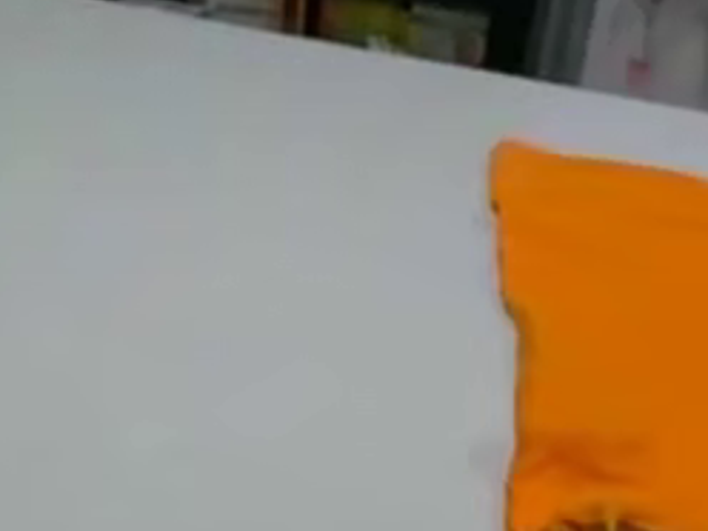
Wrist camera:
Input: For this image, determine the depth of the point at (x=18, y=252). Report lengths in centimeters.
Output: 43.1 cm.
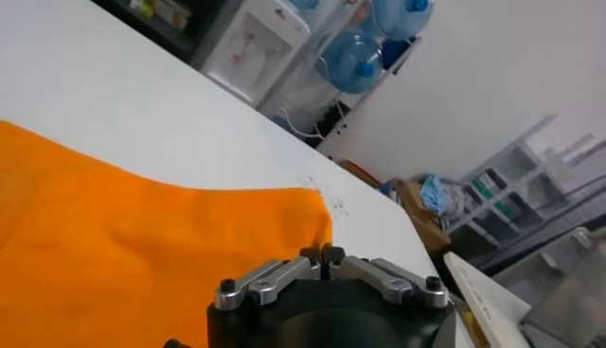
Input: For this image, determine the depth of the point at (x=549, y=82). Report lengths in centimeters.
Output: 199.9 cm.
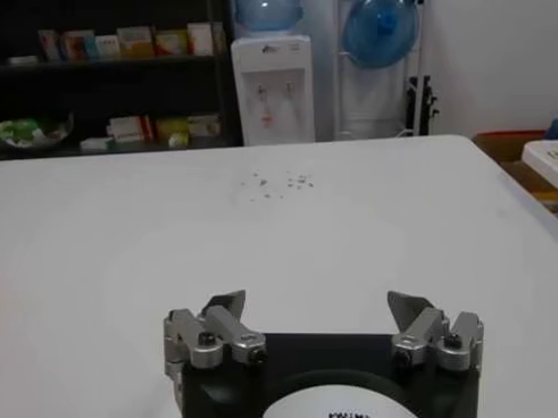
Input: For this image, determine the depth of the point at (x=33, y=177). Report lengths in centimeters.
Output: 62.8 cm.
